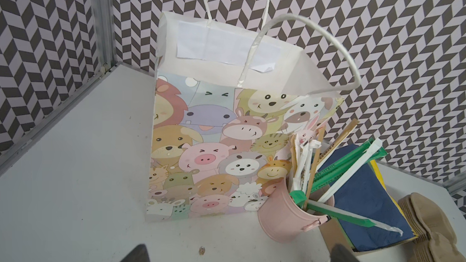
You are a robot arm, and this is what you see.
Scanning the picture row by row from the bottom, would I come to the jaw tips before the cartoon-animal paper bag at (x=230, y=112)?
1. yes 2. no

1.

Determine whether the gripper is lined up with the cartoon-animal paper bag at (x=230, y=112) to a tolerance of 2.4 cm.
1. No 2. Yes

2.

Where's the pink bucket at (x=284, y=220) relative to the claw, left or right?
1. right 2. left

1.

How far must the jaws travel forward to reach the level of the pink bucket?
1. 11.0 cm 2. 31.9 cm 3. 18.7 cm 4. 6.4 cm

3.

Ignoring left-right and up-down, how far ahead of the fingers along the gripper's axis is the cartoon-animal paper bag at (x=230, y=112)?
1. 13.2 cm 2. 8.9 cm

1.

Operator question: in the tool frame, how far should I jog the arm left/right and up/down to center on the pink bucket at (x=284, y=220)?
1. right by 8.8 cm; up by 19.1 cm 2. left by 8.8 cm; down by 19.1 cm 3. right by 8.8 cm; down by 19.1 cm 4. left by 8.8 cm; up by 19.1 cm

3.

